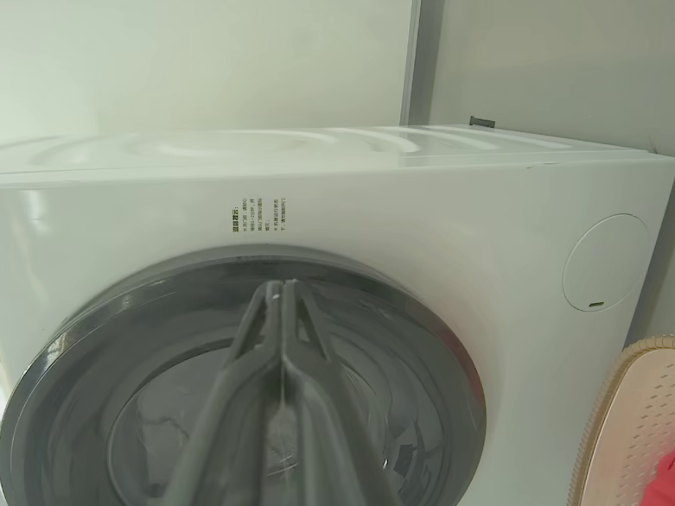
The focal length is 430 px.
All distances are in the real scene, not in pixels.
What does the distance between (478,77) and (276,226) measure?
0.659m

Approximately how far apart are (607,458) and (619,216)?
0.253 m

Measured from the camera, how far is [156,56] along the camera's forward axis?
0.851 m

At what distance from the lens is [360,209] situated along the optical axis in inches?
15.76

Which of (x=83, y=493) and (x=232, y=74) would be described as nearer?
(x=83, y=493)

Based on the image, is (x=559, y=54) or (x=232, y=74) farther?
(x=232, y=74)

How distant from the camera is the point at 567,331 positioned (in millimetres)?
498

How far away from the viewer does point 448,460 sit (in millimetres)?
474

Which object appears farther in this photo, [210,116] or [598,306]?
[210,116]

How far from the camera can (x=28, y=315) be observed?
0.362m

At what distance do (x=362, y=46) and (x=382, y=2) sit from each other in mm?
90

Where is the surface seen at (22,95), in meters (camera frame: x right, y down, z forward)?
(-0.640, -0.324, 0.818)

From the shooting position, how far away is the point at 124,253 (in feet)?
1.193

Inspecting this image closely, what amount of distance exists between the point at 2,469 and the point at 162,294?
24.8 centimetres

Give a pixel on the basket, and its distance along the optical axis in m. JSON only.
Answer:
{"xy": [646, 406], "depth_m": 0.412}

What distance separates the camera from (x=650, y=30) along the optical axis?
1.682 feet

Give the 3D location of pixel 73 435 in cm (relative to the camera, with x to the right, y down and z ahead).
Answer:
(-26.4, 18.2, 38.6)

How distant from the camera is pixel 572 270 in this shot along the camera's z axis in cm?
47.4
